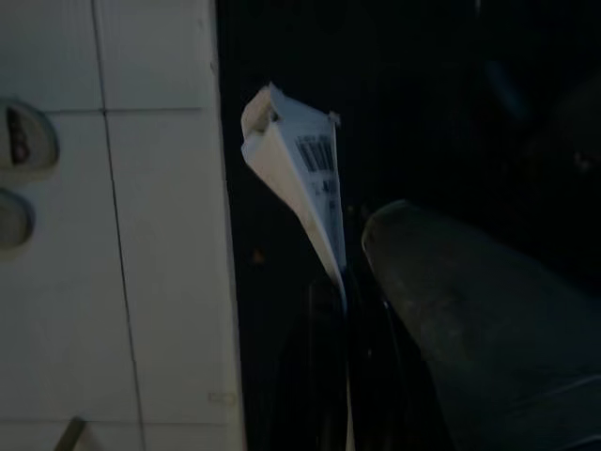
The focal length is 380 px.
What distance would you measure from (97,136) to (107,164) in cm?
4.6

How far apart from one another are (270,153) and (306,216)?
0.021 m

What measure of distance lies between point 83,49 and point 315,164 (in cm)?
65.2

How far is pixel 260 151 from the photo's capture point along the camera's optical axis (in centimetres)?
11.0

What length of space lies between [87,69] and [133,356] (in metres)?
0.516

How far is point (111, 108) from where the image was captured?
2.003 feet

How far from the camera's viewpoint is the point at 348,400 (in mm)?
75

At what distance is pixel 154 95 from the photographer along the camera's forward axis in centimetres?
59.7

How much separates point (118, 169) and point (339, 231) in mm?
621

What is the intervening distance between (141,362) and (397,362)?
77.8 centimetres

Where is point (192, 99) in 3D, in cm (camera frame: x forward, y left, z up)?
(59.7, 18.2, 20.0)

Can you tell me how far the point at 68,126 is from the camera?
0.601 metres

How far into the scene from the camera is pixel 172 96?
597mm

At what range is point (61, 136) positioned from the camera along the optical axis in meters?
0.606

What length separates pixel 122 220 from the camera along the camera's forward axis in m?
0.647

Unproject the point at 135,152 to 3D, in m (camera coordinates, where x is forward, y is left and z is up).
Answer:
(0.618, 0.283, 0.120)

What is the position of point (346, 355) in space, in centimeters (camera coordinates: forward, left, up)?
(7.7, -0.7, -2.6)

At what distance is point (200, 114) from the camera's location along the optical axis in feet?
1.974
